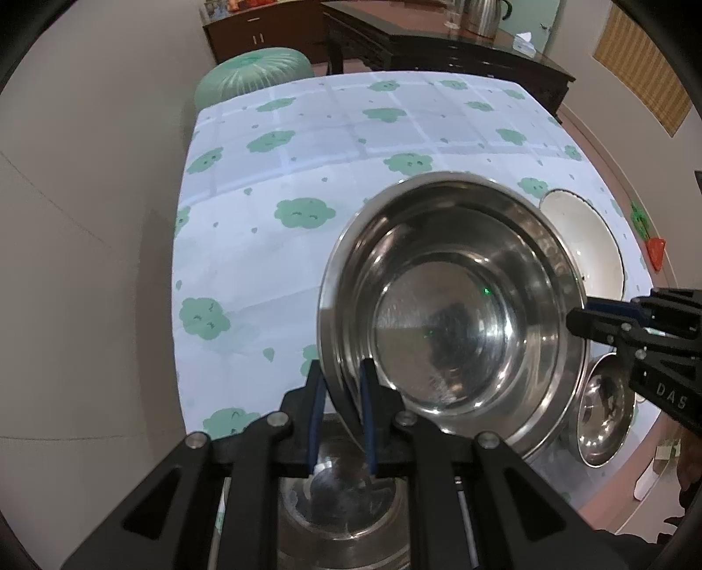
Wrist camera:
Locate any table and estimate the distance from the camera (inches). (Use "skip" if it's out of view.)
(329, 145), 13.0 inches
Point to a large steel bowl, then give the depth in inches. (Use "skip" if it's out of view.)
(456, 307), 6.5 inches
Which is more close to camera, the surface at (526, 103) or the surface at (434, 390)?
surface at (434, 390)
